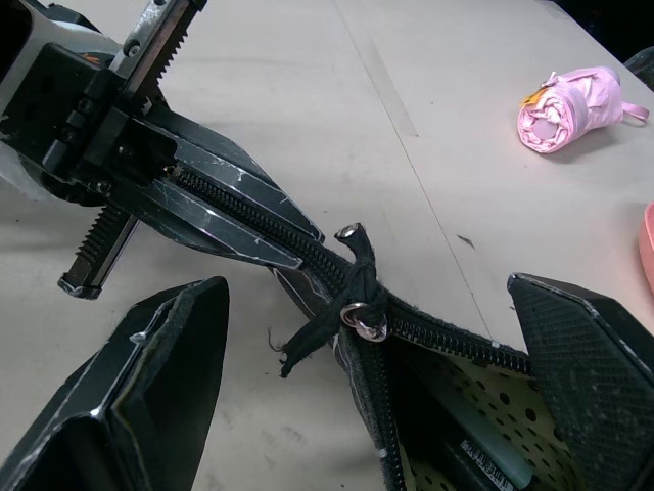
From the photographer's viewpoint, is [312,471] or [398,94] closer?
[312,471]

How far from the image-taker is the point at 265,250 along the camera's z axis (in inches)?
4.30

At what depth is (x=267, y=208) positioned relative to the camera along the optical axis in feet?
0.368

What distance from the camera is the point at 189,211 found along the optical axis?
11.8 centimetres

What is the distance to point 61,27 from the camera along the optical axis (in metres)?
0.132

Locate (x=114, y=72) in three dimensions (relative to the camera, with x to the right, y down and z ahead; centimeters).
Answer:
(-6.3, -5.3, 12.1)

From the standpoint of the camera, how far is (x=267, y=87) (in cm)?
34.2

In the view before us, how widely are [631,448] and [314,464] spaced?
147 mm

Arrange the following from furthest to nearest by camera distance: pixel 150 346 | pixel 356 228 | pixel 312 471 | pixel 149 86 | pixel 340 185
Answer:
pixel 340 185, pixel 312 471, pixel 149 86, pixel 356 228, pixel 150 346

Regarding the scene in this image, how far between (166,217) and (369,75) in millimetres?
326

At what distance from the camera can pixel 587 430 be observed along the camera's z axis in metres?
0.071

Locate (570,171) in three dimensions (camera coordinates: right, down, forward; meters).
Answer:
(0.226, -0.067, 0.361)

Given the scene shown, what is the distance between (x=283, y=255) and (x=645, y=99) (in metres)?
0.561

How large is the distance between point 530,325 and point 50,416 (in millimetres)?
92

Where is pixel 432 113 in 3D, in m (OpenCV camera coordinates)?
(0.104, -0.123, 0.373)

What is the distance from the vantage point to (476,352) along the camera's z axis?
0.103 meters

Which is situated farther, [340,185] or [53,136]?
[340,185]

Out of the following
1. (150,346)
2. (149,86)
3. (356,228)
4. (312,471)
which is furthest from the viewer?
(312,471)

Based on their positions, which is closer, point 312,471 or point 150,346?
point 150,346

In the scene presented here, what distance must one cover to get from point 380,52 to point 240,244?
14.98 inches

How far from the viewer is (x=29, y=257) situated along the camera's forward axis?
0.212 meters

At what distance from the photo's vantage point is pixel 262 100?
328 millimetres
